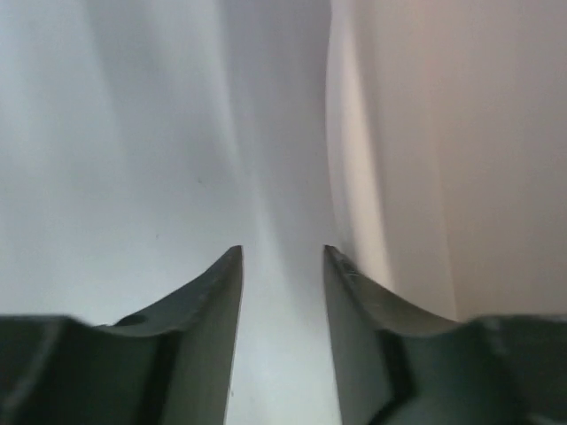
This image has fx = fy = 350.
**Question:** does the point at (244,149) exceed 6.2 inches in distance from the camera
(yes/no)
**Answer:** Yes

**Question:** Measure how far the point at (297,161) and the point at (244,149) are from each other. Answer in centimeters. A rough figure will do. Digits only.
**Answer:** 3

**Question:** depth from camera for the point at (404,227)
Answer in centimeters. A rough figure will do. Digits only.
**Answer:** 21

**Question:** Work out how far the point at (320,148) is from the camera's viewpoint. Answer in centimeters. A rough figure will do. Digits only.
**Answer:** 21

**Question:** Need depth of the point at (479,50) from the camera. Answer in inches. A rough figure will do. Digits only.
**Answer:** 7

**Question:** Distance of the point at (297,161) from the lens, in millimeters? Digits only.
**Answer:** 213

